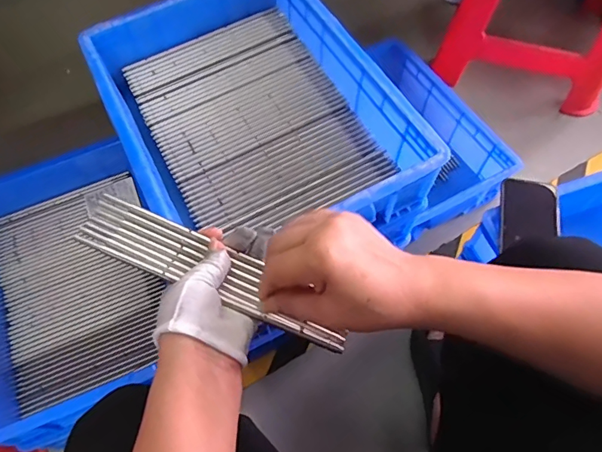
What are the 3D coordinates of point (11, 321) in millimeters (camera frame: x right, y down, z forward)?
(-459, 151, 710)

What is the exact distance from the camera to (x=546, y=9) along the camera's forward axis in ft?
3.699

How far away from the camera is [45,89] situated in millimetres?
1579

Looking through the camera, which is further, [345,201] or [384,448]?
[384,448]

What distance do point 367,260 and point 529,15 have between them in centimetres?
109.6

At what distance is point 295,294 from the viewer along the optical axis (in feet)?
1.099

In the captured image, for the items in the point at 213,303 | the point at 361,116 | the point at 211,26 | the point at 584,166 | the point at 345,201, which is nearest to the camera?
the point at 213,303

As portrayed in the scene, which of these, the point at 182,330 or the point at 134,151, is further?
the point at 134,151

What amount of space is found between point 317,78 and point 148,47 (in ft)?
0.813

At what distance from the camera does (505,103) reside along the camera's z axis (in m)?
1.073

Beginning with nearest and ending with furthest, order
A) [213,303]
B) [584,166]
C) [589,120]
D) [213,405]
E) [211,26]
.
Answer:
[213,405] < [213,303] < [211,26] < [584,166] < [589,120]

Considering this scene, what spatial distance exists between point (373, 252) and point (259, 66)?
41.8 centimetres

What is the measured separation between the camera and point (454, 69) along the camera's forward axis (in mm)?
1078

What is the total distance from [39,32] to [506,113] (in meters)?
1.454

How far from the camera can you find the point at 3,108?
1501 millimetres

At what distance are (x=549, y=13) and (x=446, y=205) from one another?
65.3 centimetres

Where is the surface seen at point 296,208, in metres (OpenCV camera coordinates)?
(-0.006, -0.021, 0.567)

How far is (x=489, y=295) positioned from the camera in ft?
1.032

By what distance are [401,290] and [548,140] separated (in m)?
0.960

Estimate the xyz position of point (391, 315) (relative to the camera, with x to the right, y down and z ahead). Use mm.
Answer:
(60, 60, 314)

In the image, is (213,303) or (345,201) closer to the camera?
(213,303)

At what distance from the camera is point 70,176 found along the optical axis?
0.795 metres

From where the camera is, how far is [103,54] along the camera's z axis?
24.25 inches
